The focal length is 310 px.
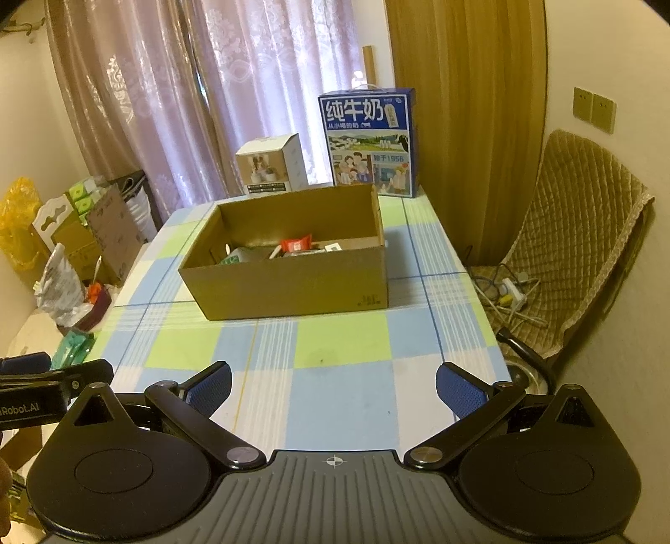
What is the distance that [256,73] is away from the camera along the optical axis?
1318mm

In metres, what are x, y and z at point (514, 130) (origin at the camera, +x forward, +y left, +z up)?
(0.768, -0.566, 0.497)

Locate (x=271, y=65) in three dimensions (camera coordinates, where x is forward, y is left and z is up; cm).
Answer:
(127.9, 31.8, 114.2)

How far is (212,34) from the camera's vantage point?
109.8 cm

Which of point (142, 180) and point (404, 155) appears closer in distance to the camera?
point (404, 155)

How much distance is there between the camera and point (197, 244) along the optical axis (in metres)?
0.530

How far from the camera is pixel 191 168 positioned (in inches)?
62.87

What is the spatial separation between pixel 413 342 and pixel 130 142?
1.941m

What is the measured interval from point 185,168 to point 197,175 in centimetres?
9.1

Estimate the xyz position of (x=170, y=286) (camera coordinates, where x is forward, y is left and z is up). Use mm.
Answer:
(656, 377, 7)

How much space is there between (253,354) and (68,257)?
1.268 metres

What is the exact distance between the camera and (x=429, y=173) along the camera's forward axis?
2.921ft

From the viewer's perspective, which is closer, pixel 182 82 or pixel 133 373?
pixel 133 373

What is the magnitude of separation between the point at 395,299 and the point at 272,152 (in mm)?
455

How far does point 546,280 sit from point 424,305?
0.578 metres

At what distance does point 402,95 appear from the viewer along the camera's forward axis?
0.587 metres

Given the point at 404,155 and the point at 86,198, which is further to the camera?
the point at 86,198

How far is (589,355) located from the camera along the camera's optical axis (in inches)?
27.03

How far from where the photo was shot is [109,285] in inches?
46.85

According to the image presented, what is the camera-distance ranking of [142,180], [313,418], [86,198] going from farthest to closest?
[142,180], [86,198], [313,418]

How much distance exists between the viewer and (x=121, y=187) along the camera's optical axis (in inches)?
55.02

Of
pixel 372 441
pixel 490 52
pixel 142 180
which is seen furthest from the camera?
pixel 142 180

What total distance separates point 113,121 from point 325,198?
5.759ft
